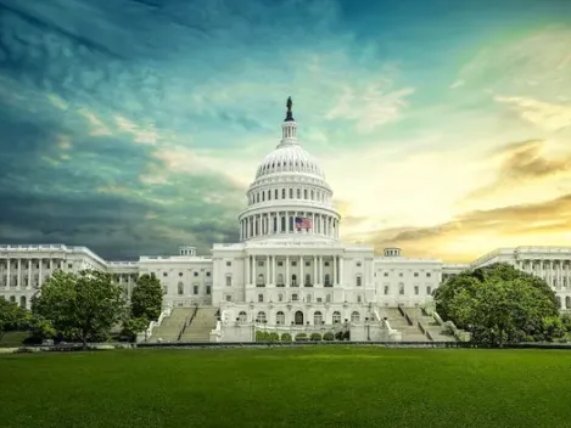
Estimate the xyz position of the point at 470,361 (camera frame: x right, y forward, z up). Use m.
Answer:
(12.88, 53.30, -10.30)

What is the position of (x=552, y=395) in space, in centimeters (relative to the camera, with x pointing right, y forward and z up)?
(1195, 3434, -816)

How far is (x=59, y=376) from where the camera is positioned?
44322 millimetres

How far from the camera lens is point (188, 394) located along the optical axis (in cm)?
3551

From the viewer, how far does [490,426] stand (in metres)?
27.8

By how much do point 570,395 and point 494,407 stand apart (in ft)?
16.8

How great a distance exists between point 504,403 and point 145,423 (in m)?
15.1

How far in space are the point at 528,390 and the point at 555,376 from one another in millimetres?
6996

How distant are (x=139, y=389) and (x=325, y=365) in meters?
16.5

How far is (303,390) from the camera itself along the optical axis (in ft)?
119

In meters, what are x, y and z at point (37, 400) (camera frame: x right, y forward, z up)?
(-11.04, 34.13, -8.31)

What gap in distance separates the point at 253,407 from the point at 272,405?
959 millimetres

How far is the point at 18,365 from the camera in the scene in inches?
2080

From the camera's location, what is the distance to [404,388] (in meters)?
36.9

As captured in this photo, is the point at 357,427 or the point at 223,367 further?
the point at 223,367

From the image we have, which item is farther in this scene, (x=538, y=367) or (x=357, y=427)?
(x=538, y=367)

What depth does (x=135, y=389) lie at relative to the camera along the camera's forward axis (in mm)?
37491

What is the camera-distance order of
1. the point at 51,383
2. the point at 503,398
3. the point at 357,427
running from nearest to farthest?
1. the point at 357,427
2. the point at 503,398
3. the point at 51,383

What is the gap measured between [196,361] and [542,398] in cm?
2872

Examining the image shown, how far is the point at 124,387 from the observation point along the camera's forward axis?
126 ft

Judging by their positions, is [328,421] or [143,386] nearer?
[328,421]

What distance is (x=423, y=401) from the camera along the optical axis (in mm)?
32887

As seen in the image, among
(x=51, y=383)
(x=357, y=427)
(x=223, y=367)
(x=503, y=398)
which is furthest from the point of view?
(x=223, y=367)
